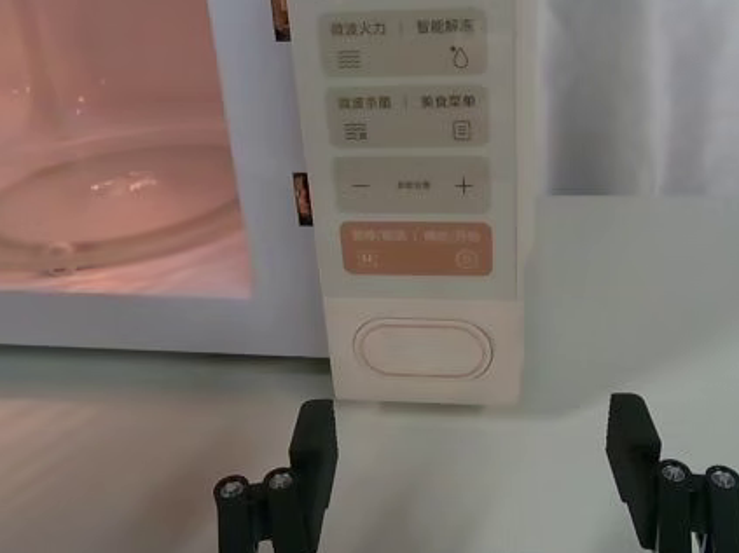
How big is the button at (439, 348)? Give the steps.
True span: about 5.7 cm
Endpoints: (355, 348), (491, 348)
Apparent span = 491 - 355 = 136 px
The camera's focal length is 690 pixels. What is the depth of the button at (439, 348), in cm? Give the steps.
Distance from the camera = focal length * true span / apparent span = 690 * 5.7 / 136 = 28.9 cm
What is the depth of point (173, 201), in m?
0.42
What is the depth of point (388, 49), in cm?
23.9
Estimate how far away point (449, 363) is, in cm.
28.7
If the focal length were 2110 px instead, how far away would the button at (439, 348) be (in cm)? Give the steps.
Distance from the camera = focal length * true span / apparent span = 2110 * 5.7 / 136 = 88.4 cm
